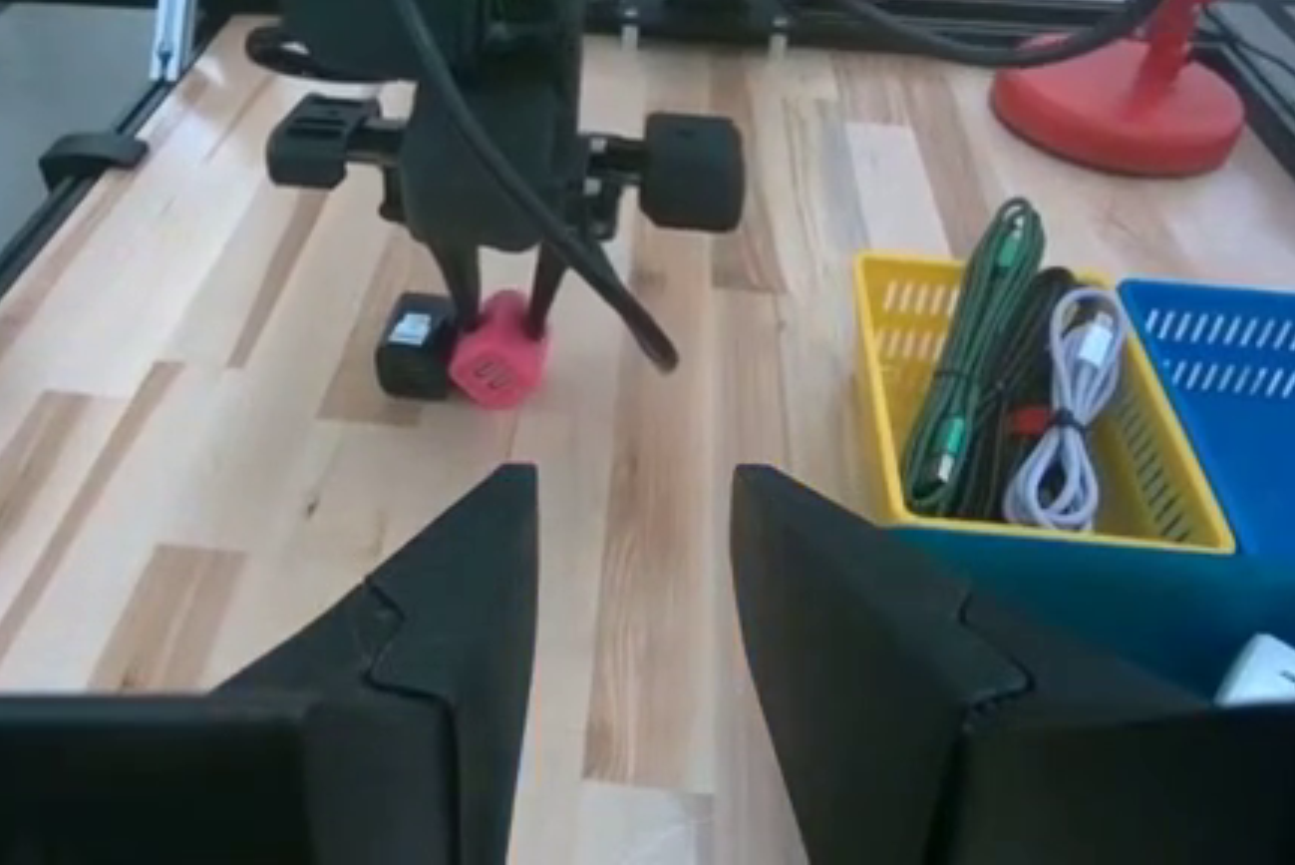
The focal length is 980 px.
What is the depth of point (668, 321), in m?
0.489
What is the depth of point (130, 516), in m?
0.395
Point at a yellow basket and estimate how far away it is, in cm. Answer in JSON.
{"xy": [1161, 516], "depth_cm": 35.3}
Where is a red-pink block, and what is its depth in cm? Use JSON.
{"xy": [497, 360], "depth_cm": 42.4}
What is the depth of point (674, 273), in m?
0.516
